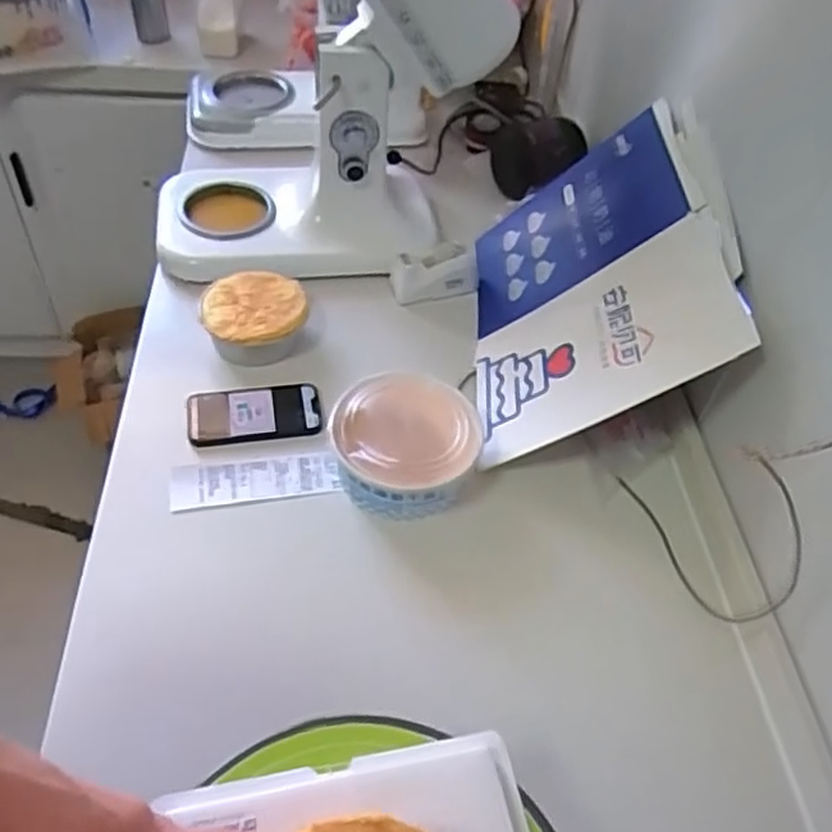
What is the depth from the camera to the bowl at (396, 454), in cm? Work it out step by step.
Edges: (330, 439), (483, 439)
Physical span parallel to the image plane ~ 16.4 cm
Apparent span = 483 - 330 = 153 px
Focal length ~ 770 px
Depth = focal length * physical span / apparent span = 770 * 16.4 / 153 = 82.5 cm
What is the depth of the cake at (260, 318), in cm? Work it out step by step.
Edges: (199, 315), (309, 315)
Physical span parallel to the image plane ~ 13.8 cm
Apparent span = 309 - 199 = 110 px
Depth = focal length * physical span / apparent span = 770 * 13.8 / 110 = 96.6 cm
